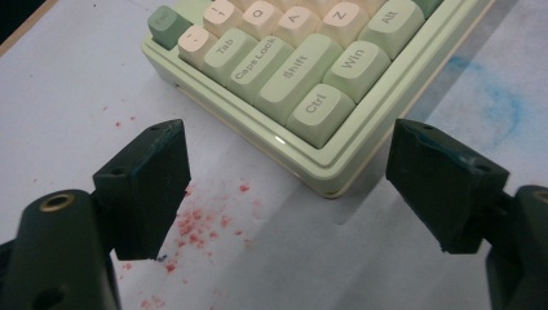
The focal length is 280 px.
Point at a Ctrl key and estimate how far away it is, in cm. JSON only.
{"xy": [322, 111], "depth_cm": 10.3}
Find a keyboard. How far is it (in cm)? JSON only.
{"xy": [306, 70], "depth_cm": 11.2}
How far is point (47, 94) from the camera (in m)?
0.233
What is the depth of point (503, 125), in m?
0.107
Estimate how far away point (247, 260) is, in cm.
12.0
